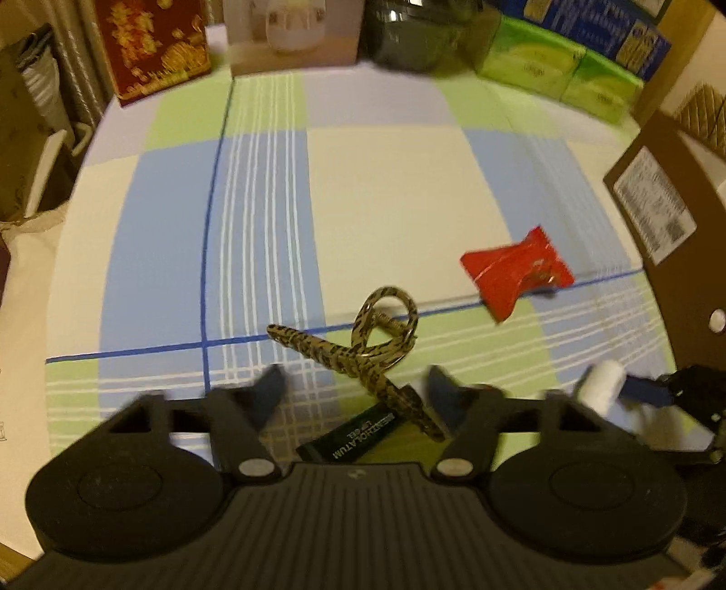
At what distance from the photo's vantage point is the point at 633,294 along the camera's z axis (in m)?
0.234

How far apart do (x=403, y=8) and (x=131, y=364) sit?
36.2 centimetres

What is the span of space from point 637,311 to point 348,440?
0.890 feet

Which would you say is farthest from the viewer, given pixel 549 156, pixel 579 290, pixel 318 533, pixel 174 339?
pixel 549 156

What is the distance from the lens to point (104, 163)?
0.220 m

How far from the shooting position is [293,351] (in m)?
0.184

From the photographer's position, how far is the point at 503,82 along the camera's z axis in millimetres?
338

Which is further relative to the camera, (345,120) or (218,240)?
(345,120)

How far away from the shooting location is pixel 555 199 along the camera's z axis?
0.263 metres

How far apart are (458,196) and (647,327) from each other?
214mm

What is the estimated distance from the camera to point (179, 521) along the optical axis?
41 millimetres

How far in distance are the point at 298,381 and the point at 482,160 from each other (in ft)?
0.769

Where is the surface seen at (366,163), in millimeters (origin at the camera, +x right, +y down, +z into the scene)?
(8, -97, 247)

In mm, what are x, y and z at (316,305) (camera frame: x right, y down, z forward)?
(-24, 9, 196)

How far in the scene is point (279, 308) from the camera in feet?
0.632

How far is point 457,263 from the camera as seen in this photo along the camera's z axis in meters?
0.220

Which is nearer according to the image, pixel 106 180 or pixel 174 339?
pixel 174 339

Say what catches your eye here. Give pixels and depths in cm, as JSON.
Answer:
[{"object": "red gift box", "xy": [154, 46], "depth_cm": 20.9}, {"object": "worktop", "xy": [386, 191], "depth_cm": 23.8}, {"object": "dark green Mentholatum tube", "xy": [358, 438], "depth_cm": 16.0}, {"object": "dark lidded pot", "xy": [418, 32], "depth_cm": 25.8}, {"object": "white appliance carton", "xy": [290, 36], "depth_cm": 25.5}]
